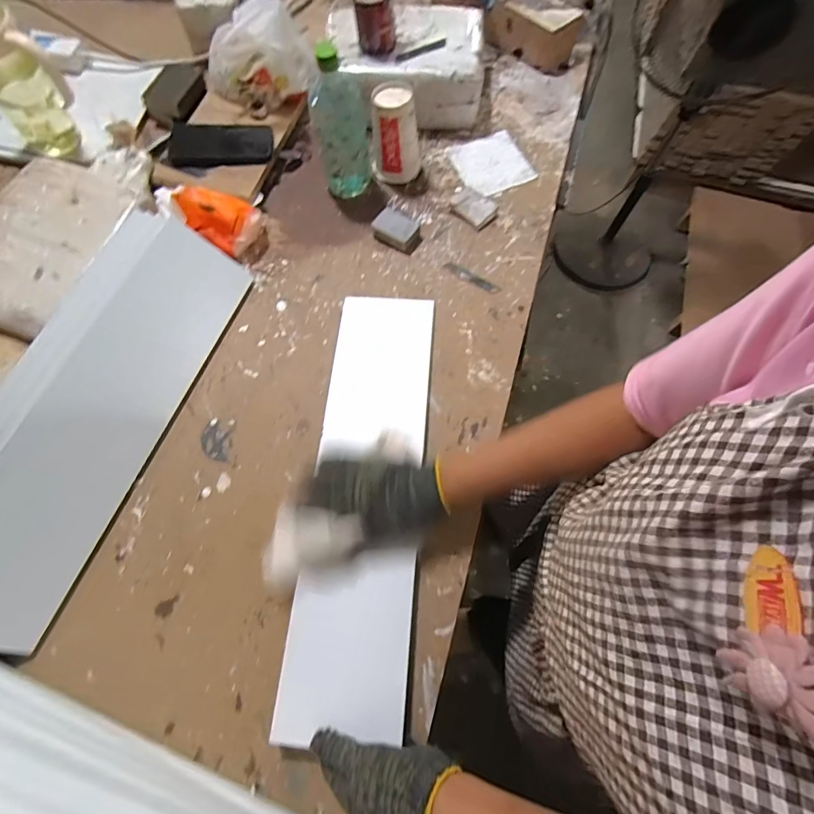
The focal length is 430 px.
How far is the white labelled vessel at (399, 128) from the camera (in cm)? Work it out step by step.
Opposite edges: (388, 83), (401, 185)
Actual size: about 16.8 cm
Size in pixels = sqrt((401 - 388)^2 + (185 - 83)^2) = 103 px
Distance = focal length * actual size / size in pixels = 430 * 16.8 / 103 = 70.1 cm
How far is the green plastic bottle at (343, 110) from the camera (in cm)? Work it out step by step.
Opposite edges: (318, 41), (357, 196)
Actual size: about 24.3 cm
Size in pixels = sqrt((357 - 318)^2 + (196 - 41)^2) = 160 px
Distance = focal length * actual size / size in pixels = 430 * 24.3 / 160 = 65.3 cm
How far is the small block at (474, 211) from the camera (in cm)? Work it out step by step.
Opposite edges: (456, 191), (493, 220)
Actual size: about 7.9 cm
Size in pixels = sqrt((493 - 456)^2 + (220 - 191)^2) = 47 px
Distance = focal length * actual size / size in pixels = 430 * 7.9 / 47 = 72.3 cm
